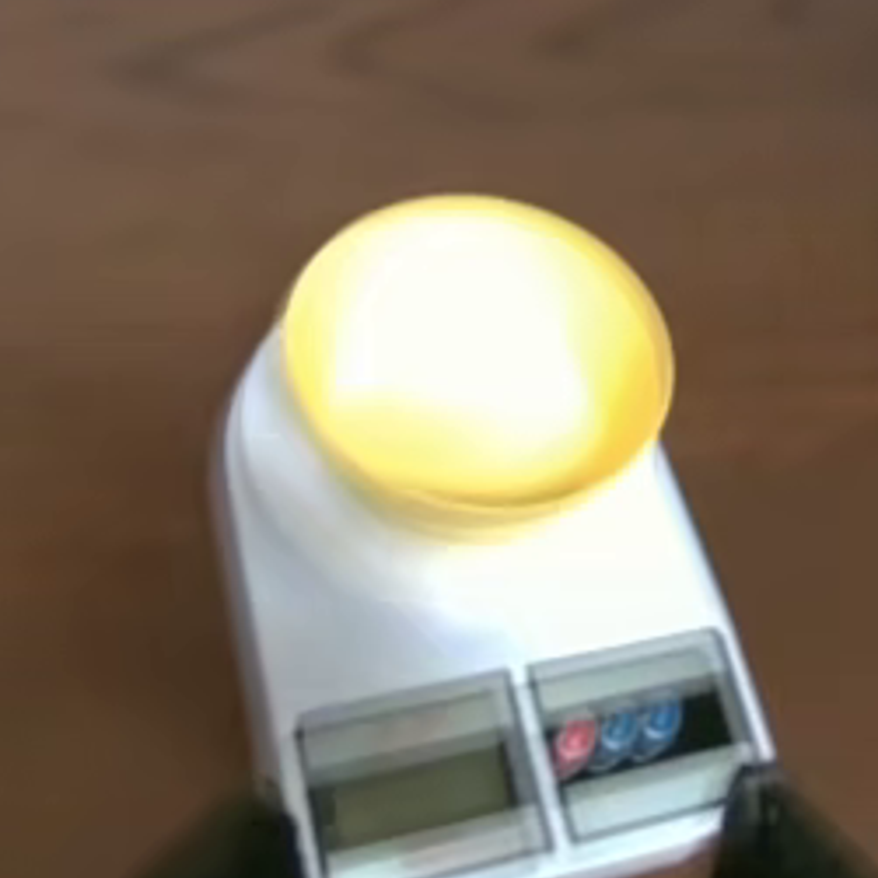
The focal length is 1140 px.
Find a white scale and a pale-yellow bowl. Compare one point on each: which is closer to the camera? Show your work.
White scale: at (508, 722), depth: about 35.0 cm
Pale-yellow bowl: at (470, 330), depth: about 39.4 cm
Depths: 35.0 < 39.4
Closer: white scale
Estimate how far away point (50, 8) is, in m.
0.512
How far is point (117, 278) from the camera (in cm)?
43.8
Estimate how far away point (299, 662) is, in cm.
34.5
